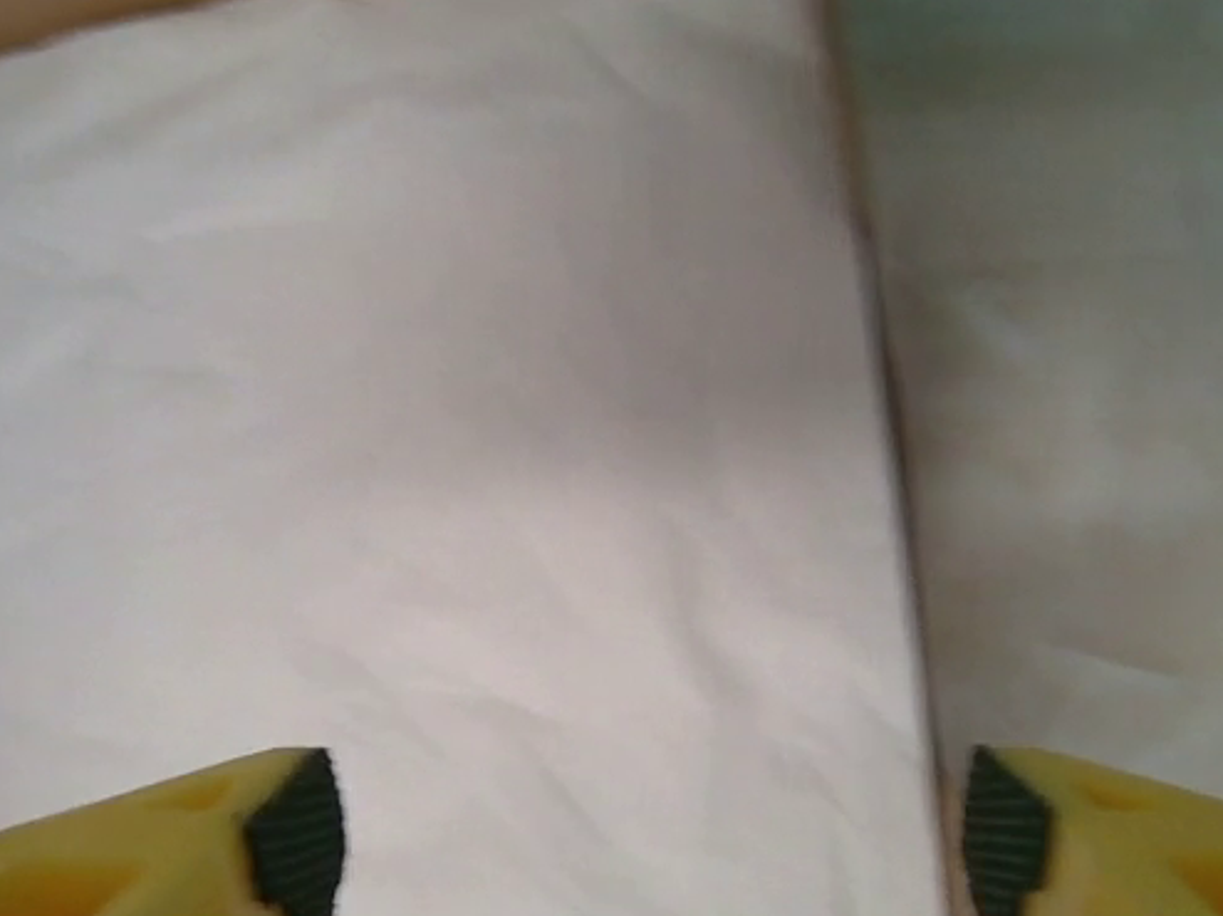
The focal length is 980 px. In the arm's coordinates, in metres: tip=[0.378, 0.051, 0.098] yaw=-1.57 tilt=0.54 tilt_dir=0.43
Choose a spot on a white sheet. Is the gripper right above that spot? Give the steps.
White sheet: pixel (365, 362)
Going straight down, the gripper lands at: (754, 656)
Error right in the picture ≈ -0.066 m
Error up in the picture ≈ 0.050 m
Picture right, in the arm's axes = (cos(yaw), sin(yaw)) = (cos(-1.57), sin(-1.57)) = (0.001, -1.000)
Picture up, in the arm's axes = (-sin(yaw), cos(yaw)) = (1.000, 0.001)
Move = error right * picture right + error up * picture up = -0.066 * (0.001, -1.000) + 0.050 * (1.000, 0.001) = (0.050, 0.066) m
New position = tip + move = (0.378, 0.051) + (0.050, 0.066) = (0.428, 0.117) m
Length of the move = sqrt(0.050^2 + 0.066^2) = 0.083 m
Lined up (within 0.02 m)? 0.083 >= 0.02, so no
